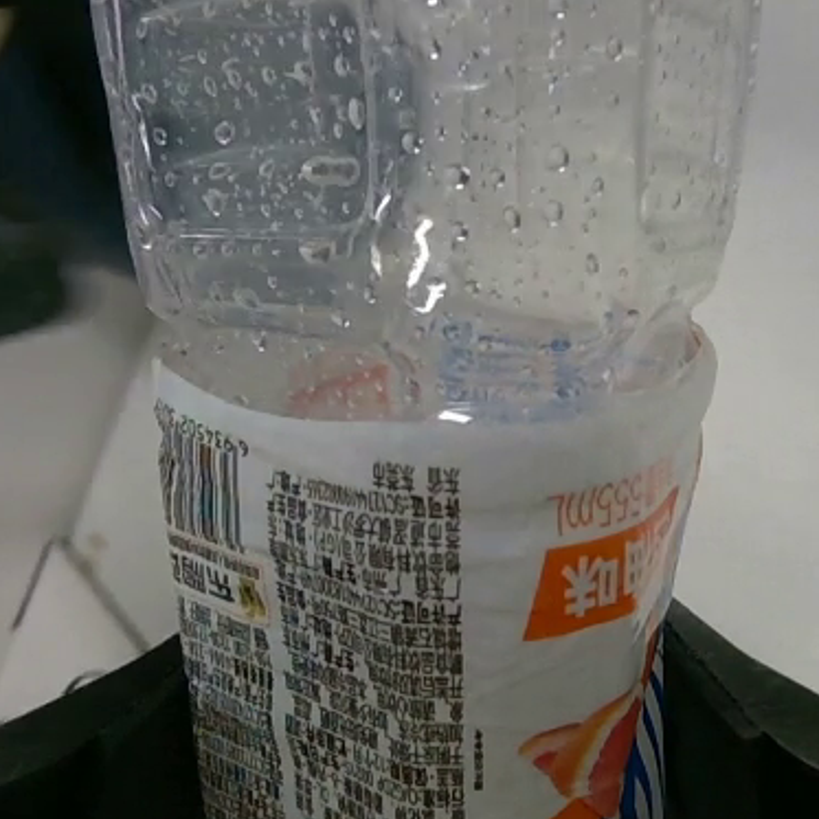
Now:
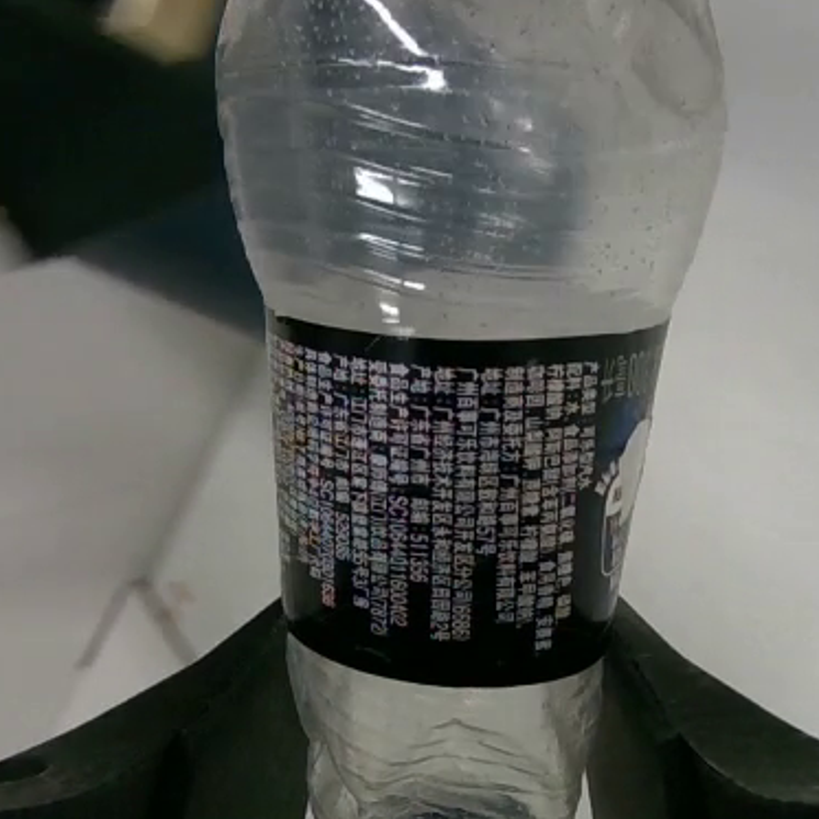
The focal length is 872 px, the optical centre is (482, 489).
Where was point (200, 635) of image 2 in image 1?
[117, 578]
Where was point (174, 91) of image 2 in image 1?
moved
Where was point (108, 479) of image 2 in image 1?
[23, 444]
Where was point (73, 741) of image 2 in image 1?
on the gripper
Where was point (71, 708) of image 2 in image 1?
[5, 668]
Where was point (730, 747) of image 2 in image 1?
on the gripper
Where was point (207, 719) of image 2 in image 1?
on the gripper
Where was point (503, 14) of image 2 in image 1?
out of view
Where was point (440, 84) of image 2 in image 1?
out of view
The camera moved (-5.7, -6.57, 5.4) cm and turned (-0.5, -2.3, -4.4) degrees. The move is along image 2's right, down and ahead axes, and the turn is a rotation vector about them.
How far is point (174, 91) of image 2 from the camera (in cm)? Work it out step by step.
Same point in image 1: it moved, so can't triangulate
Estimated depth ≈ 15.7 cm
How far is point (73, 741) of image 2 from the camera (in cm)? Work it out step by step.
Same point in image 1: it moves with the camera, so can't triangulate
Estimated depth ≈ 8.5 cm
